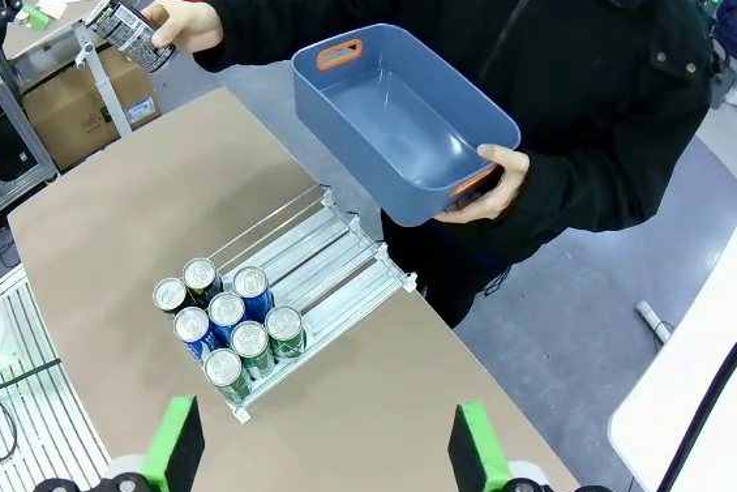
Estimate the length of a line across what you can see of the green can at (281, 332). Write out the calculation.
Real size ~ 4.8 cm
Edge pixels: (269, 336), (303, 327)
Size in pixels = sqrt((303 - 269)**2 + (336 - 327)**2) = 35 px
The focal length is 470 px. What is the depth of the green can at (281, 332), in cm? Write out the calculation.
Depth = focal length * real size / size in pixels = 470 * 4.8 / 35 = 64.5 cm
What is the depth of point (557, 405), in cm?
160.7
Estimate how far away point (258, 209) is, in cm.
88.8
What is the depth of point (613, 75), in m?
0.493
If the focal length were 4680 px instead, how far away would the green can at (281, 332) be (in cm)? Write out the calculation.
Depth = focal length * real size / size in pixels = 4680 * 4.8 / 35 = 641.8 cm
